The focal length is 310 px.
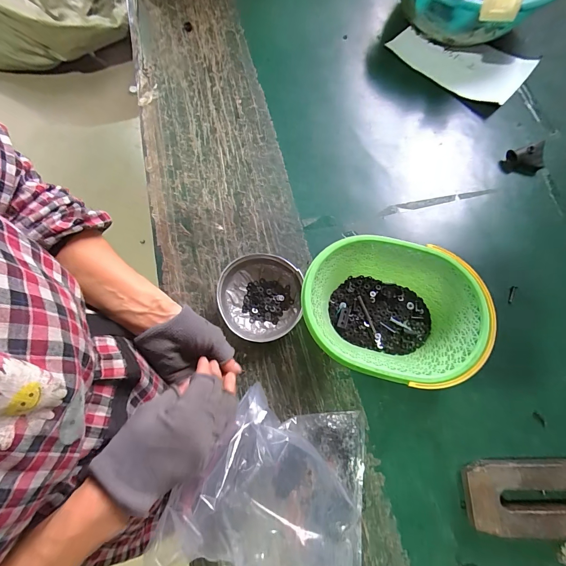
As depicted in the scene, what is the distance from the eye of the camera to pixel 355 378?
502 mm

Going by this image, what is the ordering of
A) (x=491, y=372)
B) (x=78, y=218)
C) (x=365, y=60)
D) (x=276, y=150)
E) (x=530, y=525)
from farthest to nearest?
(x=365, y=60)
(x=276, y=150)
(x=491, y=372)
(x=530, y=525)
(x=78, y=218)

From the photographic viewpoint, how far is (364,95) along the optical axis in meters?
0.685

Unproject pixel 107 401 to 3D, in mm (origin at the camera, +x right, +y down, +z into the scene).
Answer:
(-173, 117, 307)

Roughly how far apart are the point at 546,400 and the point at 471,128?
537 mm

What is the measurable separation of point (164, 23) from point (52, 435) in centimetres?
93.7

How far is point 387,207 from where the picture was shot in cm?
59.4

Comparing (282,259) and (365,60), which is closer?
(282,259)

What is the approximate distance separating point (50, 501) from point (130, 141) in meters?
1.712

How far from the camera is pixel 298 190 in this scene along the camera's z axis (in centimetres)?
61.4

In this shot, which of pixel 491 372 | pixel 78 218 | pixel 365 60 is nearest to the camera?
pixel 78 218

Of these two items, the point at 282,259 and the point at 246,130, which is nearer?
the point at 282,259

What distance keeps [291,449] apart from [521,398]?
0.372 metres

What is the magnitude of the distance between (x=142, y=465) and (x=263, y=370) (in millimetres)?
259

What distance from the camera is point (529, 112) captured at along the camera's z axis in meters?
0.664

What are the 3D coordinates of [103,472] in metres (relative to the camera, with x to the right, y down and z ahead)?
(-0.148, 0.155, 0.257)

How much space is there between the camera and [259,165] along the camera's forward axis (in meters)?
0.625

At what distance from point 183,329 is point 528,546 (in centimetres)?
55.0

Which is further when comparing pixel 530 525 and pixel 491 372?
pixel 491 372

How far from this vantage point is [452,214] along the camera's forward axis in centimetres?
59.2

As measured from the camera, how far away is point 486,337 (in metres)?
0.440

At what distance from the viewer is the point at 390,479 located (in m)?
0.458

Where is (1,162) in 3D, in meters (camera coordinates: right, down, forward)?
(-0.245, -0.105, 0.273)
